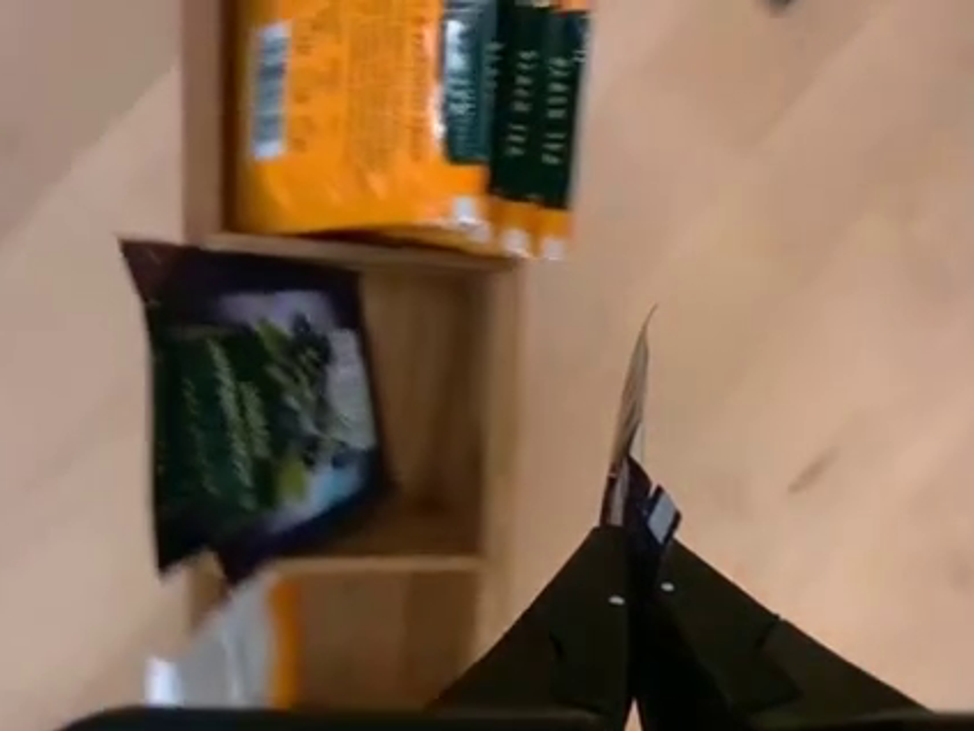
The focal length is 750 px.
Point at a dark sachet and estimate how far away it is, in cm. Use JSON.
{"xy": [265, 440], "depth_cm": 16.9}
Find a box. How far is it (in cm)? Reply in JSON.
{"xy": [435, 357], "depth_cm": 23.0}
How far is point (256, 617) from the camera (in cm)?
19.0
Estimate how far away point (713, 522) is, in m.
0.27
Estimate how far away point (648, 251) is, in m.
0.24
